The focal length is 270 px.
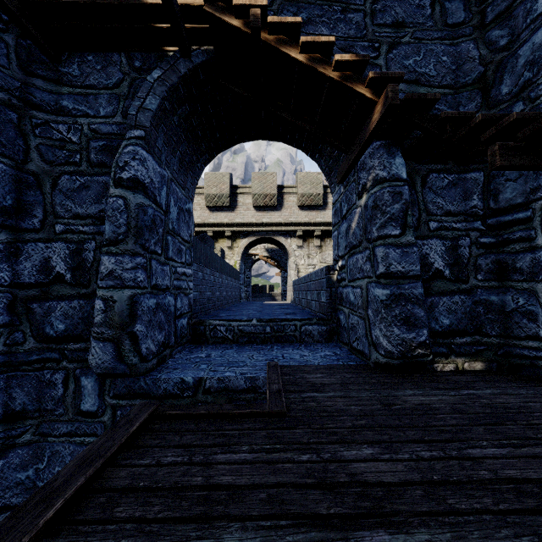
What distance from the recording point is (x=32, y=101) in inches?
133

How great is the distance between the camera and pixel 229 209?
49.3ft

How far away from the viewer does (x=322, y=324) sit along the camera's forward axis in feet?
17.0

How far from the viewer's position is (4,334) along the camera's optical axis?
3.07 m

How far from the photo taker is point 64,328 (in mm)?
3250

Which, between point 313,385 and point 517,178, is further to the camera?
point 517,178

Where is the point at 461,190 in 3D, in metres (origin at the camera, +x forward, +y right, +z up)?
(3.46, 2.44, 1.02)

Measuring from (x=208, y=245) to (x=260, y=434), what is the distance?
8658 mm

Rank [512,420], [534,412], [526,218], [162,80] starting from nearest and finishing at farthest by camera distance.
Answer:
[512,420] → [534,412] → [526,218] → [162,80]

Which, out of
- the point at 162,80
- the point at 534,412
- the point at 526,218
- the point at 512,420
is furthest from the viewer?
the point at 162,80

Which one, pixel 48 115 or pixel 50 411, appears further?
pixel 48 115

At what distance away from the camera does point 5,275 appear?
3.10 m

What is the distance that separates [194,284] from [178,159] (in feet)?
7.86

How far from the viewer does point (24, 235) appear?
3.24m

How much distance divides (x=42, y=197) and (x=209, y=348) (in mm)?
3187

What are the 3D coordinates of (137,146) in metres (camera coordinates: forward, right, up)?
(3.27, -1.61, 1.51)

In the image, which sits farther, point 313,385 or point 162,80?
point 162,80

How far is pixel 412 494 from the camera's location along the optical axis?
1.28 m

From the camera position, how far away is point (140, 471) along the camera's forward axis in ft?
4.83

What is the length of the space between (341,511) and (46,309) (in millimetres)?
3710

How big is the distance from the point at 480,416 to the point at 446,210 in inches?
94.7

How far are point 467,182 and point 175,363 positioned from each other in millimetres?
4557

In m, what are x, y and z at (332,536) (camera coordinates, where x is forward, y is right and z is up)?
(1.07, 0.24, -1.05)
